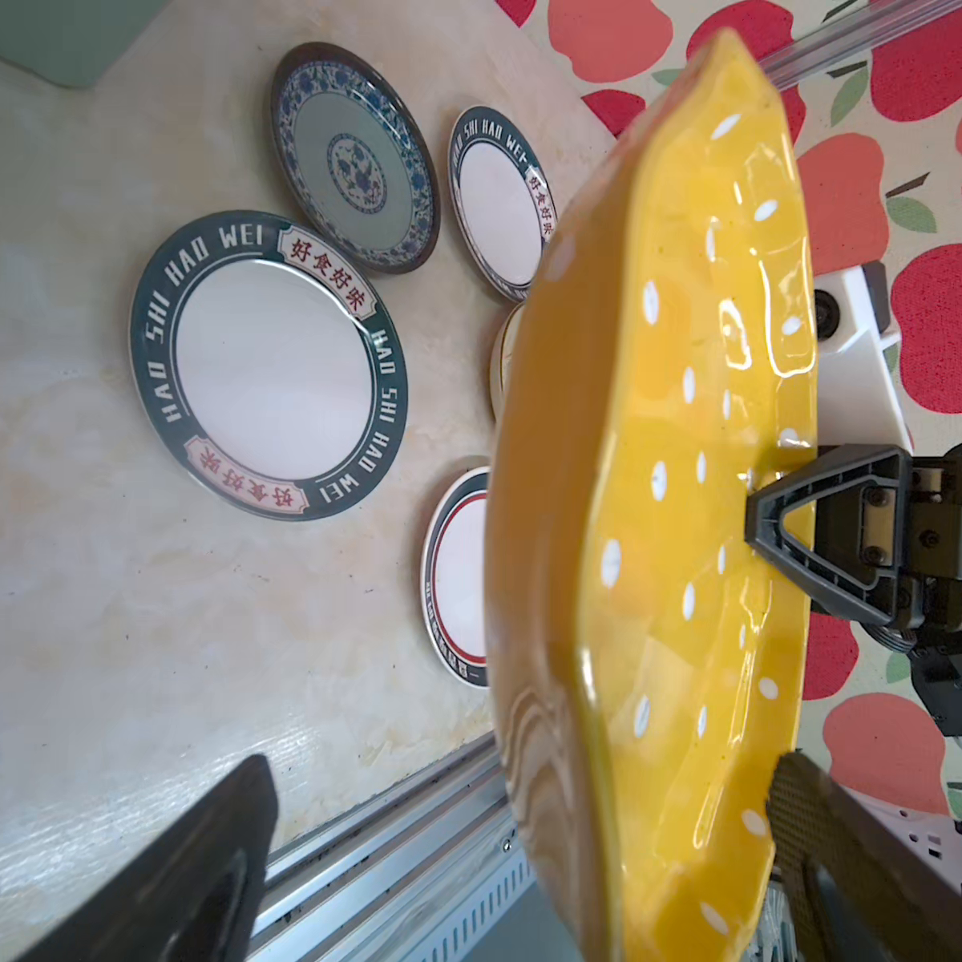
**Question:** For reaching the blue-patterned plate at (353, 151), does the lettered plate at (267, 355) go up or down in the picture?
**Answer:** up

**Question:** Is the gripper to the left or right of the blue-patterned plate at (353, 151) in the image?
**Answer:** right

**Question:** Does steering the gripper right carry it away from the lettered plate at (267, 355)?
**Answer:** yep

